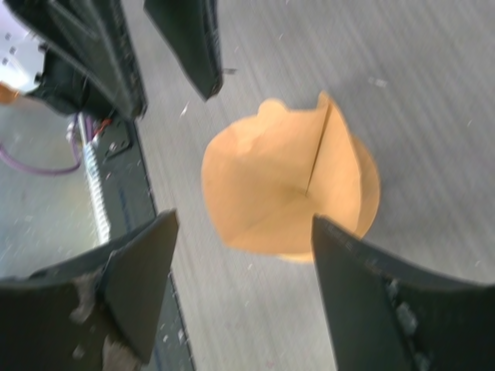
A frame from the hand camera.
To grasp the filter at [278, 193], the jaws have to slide right.
